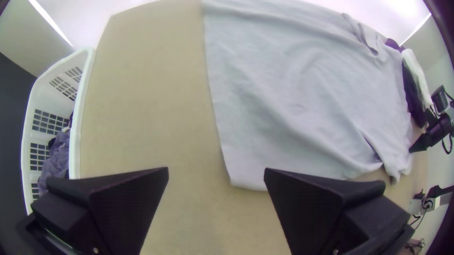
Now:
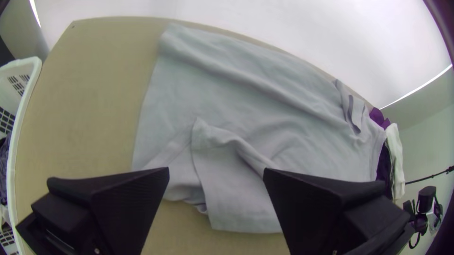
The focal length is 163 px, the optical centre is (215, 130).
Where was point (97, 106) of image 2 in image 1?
[167, 51]
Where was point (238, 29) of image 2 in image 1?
out of view
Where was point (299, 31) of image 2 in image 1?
out of view
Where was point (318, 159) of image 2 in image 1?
[347, 68]
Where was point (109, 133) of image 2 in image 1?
[184, 64]
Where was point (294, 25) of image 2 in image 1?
out of view
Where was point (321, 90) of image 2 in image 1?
[333, 21]
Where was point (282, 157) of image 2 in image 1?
[317, 63]
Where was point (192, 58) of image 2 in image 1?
[229, 11]
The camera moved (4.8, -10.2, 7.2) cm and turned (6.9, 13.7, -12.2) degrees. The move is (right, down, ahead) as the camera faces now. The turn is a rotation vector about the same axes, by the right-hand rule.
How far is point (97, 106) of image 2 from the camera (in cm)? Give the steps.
Same point in image 1: (167, 51)
Lens distortion: too large to triangulate
Depth ≈ 18.7 cm
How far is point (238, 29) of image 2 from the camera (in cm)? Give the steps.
Same point in image 1: out of view, so can't triangulate
Depth ≈ 40.0 cm
